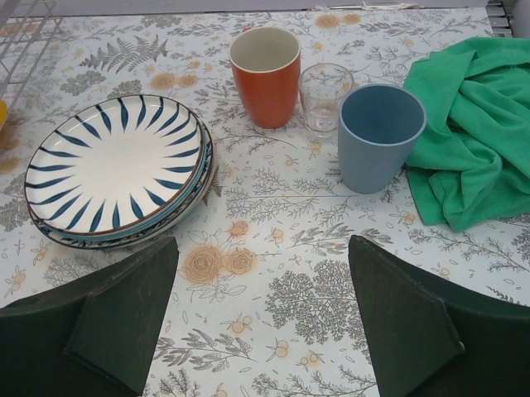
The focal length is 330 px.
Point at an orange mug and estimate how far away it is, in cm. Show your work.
Pixel: (263, 53)
Endpoints: (265, 26), (265, 127)
Size in the image = 127 - 26 = 101 px
Physical size ~ 11.9 cm
Depth = focal length * physical size / size in the image = 330 * 11.9 / 101 = 38.9 cm
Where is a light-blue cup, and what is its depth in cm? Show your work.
Pixel: (382, 117)
Endpoints: (344, 181), (399, 88)
Size in the image = sqrt((399 - 344)**2 + (181 - 88)**2) = 108 px
Physical size ~ 11.0 cm
Depth = focal length * physical size / size in the image = 330 * 11.0 / 108 = 33.6 cm
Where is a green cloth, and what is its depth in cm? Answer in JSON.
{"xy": [469, 157], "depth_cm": 30.8}
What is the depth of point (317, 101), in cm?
38.2
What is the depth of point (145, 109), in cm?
41.5
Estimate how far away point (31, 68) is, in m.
0.558
